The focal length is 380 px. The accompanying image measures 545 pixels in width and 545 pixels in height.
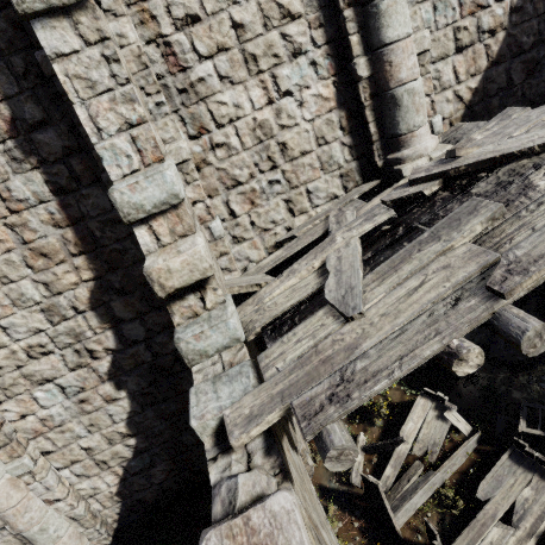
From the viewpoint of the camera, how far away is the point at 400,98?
606 cm

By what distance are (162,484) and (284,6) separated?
948 cm

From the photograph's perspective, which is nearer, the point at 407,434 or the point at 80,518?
the point at 407,434

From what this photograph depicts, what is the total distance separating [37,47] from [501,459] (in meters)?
9.09

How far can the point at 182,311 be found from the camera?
508 cm

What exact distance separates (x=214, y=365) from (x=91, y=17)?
4376mm

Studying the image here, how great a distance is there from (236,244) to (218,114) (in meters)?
2.17

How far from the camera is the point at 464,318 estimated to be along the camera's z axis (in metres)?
3.26

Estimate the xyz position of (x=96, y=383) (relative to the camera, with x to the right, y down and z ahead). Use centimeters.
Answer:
(-329, 210, 730)

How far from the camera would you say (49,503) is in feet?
25.1

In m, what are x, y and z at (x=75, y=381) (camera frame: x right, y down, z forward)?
(-3.63, 2.02, 7.20)

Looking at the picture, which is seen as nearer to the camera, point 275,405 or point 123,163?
point 275,405

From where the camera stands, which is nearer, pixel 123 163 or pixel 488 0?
pixel 123 163

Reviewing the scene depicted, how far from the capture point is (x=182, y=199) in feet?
16.3

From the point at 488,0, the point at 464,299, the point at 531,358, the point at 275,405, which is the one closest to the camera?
the point at 464,299

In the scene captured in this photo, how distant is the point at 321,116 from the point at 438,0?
8.69 feet

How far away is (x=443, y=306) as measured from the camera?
3515 millimetres

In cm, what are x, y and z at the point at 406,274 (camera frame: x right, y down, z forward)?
(145, 2, 405)

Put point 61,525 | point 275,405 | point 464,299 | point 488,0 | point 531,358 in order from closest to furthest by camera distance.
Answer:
point 464,299
point 275,405
point 488,0
point 531,358
point 61,525

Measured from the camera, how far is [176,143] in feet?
19.3

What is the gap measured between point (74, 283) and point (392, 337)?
17.8 feet

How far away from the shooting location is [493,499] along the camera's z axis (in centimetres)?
564

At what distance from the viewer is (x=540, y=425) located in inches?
233
